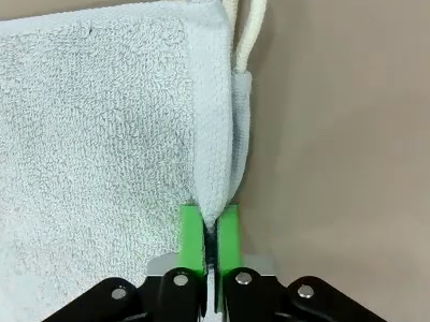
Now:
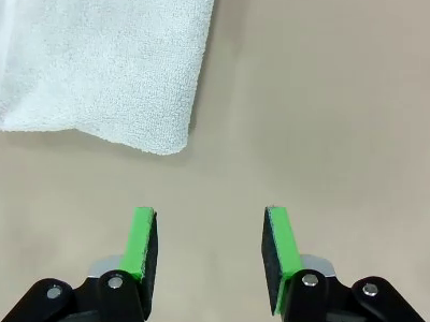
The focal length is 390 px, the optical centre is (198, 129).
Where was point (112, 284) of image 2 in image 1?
on the gripper
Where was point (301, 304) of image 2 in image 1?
on the gripper
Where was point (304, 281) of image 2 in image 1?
on the gripper
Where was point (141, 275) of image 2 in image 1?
on the gripper
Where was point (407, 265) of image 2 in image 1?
out of view
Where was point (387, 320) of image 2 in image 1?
on the gripper
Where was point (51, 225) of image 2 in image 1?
out of view
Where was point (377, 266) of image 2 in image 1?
out of view
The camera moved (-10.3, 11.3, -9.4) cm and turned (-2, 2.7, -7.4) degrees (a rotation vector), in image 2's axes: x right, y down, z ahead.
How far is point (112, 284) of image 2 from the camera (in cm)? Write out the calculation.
Match in image 1: it moves with the camera, so can't triangulate
Depth by eye: about 10.0 cm
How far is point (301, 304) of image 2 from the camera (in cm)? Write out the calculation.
Match in image 1: it moves with the camera, so can't triangulate
Depth by eye: about 9.3 cm
